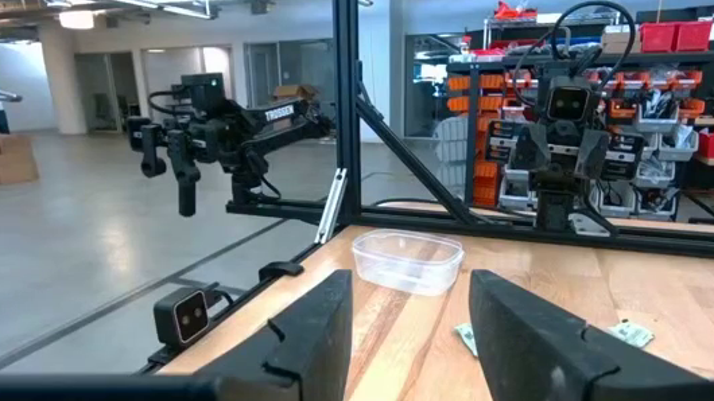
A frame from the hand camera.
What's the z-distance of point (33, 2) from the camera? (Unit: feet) 17.3ft
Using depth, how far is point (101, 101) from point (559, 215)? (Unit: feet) 20.6ft
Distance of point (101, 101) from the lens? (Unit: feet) 18.6ft
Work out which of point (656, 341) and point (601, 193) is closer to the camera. Point (656, 341)
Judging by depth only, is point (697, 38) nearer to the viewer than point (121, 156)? Yep
